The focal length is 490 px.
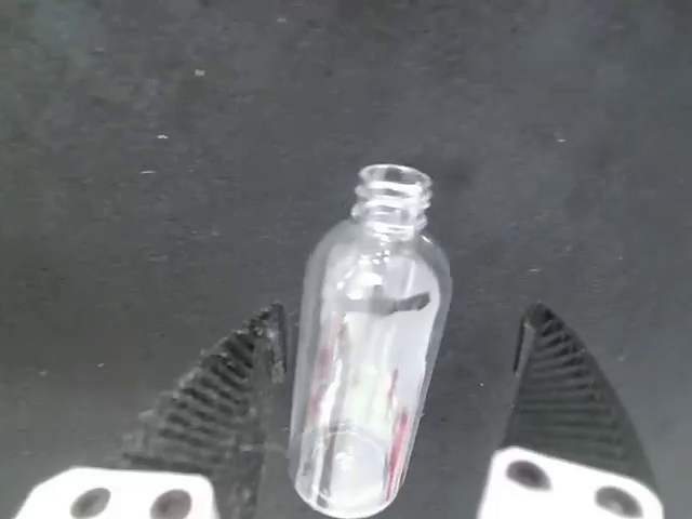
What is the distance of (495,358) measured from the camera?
18.5 centimetres

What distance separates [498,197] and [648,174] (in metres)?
0.046

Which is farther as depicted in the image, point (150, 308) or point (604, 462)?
point (150, 308)

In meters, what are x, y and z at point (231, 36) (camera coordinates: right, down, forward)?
(-0.029, -0.058, 0.131)

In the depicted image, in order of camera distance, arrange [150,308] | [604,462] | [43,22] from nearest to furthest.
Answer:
[604,462]
[43,22]
[150,308]

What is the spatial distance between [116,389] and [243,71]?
124 millimetres

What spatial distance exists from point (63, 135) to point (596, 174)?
15.9cm

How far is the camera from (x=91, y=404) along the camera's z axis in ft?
0.604

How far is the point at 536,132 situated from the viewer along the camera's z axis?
14.7 centimetres

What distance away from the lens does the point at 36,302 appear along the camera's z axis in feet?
0.534

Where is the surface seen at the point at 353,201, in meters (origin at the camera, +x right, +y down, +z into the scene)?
(0.004, -0.017, 0.154)

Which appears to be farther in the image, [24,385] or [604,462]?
[24,385]

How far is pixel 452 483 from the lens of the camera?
0.214 meters

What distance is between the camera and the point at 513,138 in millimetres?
147

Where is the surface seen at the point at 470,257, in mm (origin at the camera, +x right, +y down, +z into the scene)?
(44, 1, 166)

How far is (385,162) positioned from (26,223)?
0.111m

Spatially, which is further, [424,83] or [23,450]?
[23,450]

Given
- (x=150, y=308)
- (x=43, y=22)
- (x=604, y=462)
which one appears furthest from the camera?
(x=150, y=308)

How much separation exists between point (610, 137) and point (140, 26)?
137 mm

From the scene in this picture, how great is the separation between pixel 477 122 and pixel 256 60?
0.215 ft

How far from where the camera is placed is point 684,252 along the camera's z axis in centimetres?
16.7

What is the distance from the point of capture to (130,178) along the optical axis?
0.147 metres

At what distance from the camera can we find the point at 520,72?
139 mm
